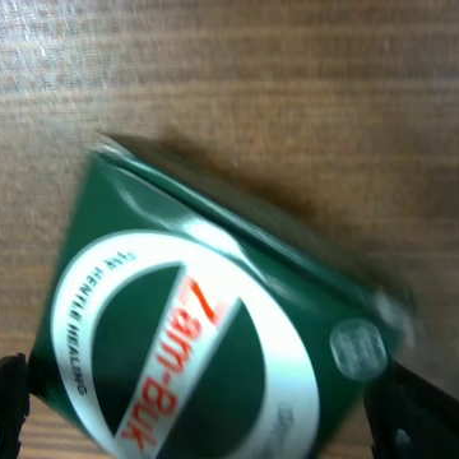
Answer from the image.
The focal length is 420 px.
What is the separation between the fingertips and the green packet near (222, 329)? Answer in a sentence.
From the fingertips, the distance to the green packet near (222, 329) comes to 2.1 cm.
